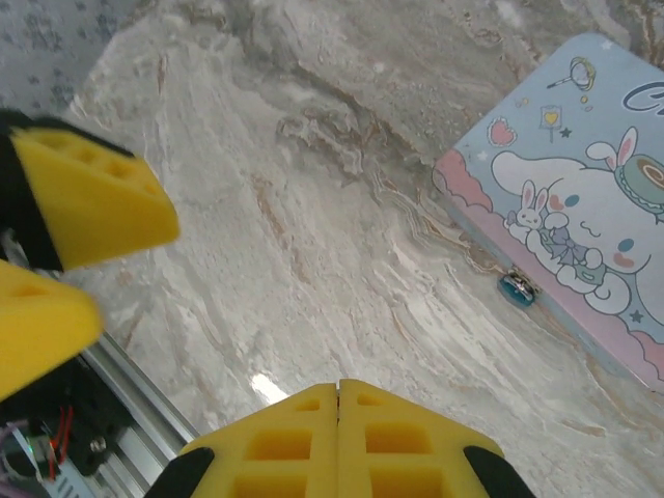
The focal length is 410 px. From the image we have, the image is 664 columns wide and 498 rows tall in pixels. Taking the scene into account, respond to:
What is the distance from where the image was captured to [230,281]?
1.239 feet

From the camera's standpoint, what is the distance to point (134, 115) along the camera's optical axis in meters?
0.469

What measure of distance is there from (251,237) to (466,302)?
0.199 meters

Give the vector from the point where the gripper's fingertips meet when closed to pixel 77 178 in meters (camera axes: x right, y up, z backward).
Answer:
(-0.093, 0.061, -0.050)

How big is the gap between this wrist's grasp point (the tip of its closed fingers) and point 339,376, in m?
0.240

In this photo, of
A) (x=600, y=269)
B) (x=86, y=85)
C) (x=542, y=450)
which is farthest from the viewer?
(x=86, y=85)

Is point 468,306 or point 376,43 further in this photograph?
point 376,43

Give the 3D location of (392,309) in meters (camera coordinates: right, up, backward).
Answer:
(0.046, -0.048, -0.320)

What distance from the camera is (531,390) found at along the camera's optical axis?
0.276m

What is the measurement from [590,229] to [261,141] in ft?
0.959

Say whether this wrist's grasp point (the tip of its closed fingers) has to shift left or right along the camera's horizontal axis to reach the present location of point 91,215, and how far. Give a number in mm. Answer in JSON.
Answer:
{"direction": "left", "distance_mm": 92}

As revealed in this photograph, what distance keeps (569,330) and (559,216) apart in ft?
0.317

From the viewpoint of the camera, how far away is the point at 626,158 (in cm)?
21.7

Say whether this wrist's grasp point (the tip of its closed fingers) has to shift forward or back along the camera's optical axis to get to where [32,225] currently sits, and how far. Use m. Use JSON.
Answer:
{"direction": "forward", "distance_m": 0.054}

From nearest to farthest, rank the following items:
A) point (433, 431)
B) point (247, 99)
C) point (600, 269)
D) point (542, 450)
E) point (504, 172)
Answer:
point (433, 431) → point (600, 269) → point (504, 172) → point (542, 450) → point (247, 99)

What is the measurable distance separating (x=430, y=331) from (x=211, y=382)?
200mm

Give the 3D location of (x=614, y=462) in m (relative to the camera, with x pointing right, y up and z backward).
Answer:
(0.176, -0.134, -0.252)

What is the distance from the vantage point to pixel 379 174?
348 millimetres

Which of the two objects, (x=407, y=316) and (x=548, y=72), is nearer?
(x=548, y=72)

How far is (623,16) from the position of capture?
0.305 metres

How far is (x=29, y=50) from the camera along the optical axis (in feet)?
1.678

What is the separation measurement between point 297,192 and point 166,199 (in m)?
0.221

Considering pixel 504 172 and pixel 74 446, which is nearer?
pixel 504 172

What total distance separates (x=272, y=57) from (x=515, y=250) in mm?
318

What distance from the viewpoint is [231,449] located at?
6.4 centimetres

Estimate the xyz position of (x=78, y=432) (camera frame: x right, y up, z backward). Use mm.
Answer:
(-248, -178, -389)

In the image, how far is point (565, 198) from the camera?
0.737ft
